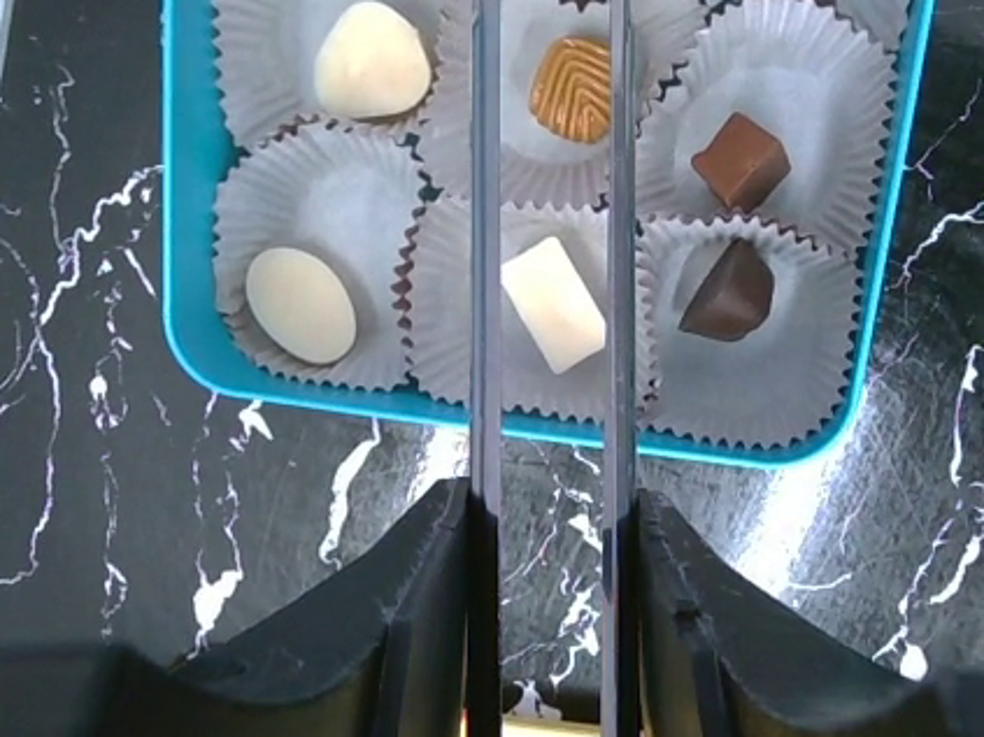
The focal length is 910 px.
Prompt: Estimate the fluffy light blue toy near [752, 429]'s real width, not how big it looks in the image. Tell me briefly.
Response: I can't see the fluffy light blue toy here.

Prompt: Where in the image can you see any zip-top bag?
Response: This photo doesn't show any zip-top bag.

